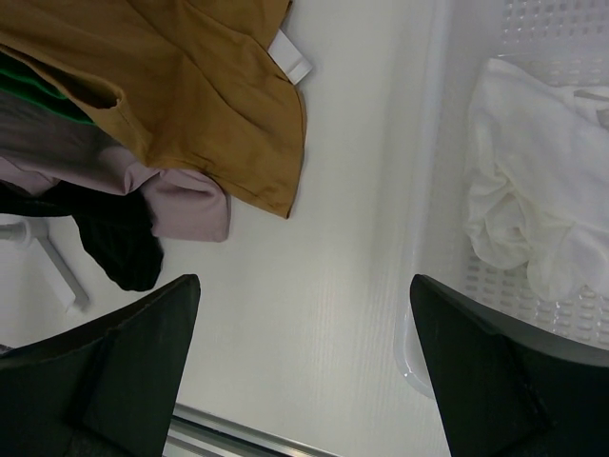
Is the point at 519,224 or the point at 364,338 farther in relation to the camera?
the point at 364,338

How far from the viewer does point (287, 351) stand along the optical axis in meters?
0.445

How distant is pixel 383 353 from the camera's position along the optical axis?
40.0cm

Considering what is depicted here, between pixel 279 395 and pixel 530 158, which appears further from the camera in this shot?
pixel 279 395

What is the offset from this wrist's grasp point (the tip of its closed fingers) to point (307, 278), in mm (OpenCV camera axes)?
(1, 34, 289)

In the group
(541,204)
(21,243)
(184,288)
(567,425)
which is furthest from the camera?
(21,243)

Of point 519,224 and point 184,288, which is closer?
point 184,288

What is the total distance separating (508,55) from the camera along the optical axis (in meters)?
0.358

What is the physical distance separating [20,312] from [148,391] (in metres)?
0.727

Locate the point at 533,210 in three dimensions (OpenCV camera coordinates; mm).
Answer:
(189, -18, 311)

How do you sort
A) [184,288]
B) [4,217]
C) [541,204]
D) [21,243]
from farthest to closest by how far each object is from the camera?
[4,217]
[21,243]
[541,204]
[184,288]

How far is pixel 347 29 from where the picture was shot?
43.1cm

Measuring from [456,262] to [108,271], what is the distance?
470mm

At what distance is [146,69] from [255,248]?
0.239m

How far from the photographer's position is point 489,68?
1.121 feet

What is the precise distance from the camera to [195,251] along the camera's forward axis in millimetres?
504

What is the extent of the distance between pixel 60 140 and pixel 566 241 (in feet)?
1.688

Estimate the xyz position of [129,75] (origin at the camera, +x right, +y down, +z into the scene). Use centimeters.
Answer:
(-18.9, -16.6, 39.1)

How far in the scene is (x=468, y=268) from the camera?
1.210ft

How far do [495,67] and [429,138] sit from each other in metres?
0.119

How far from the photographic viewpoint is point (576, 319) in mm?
330

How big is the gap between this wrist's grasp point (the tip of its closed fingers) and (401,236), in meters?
0.268

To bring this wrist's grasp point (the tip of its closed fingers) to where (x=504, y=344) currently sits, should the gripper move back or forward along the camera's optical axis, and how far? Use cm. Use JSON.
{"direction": "back", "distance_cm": 6.9}

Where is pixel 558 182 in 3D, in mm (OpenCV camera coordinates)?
(206, -41, 304)

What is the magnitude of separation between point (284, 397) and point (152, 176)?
329 mm

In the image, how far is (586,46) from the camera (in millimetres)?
330

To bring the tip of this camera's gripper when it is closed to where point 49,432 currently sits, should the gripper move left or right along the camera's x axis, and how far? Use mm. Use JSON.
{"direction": "left", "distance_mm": 44}
